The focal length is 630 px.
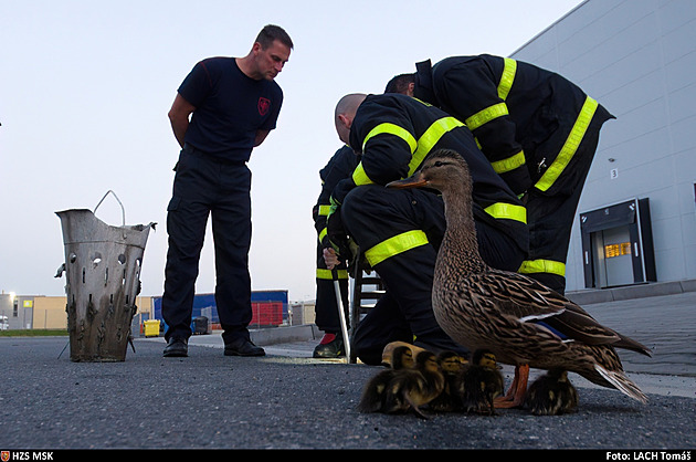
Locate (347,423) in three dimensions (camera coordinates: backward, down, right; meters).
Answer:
(-1.79, 0.55, 0.00)

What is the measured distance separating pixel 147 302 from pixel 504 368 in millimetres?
72182

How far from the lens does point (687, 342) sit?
4582 millimetres

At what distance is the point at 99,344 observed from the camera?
445 cm

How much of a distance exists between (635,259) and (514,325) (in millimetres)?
22728

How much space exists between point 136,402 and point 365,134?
1.88m

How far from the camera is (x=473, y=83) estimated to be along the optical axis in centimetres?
376

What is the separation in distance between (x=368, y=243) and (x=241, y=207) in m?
2.42

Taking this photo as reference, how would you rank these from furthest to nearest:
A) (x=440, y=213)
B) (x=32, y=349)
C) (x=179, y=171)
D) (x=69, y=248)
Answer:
(x=32, y=349) → (x=179, y=171) → (x=69, y=248) → (x=440, y=213)

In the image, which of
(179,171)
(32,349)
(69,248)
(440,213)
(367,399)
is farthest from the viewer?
(32,349)

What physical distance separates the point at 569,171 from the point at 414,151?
45.2 inches

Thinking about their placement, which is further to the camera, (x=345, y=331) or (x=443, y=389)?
(x=345, y=331)

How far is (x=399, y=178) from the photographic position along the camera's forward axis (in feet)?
11.1

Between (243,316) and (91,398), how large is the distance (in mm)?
3112

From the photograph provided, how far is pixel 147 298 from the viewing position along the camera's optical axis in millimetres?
72062

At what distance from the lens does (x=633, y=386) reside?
213 cm

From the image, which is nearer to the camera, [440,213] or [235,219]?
[440,213]

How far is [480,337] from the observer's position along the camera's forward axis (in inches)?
85.8

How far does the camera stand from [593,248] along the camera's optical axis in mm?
24812

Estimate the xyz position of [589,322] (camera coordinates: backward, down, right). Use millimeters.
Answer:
(-2123, 307, 813)

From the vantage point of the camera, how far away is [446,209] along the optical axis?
267 centimetres

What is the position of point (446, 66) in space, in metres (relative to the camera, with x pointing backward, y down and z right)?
(-3.89, -1.01, 0.61)

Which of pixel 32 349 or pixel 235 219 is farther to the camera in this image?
pixel 32 349
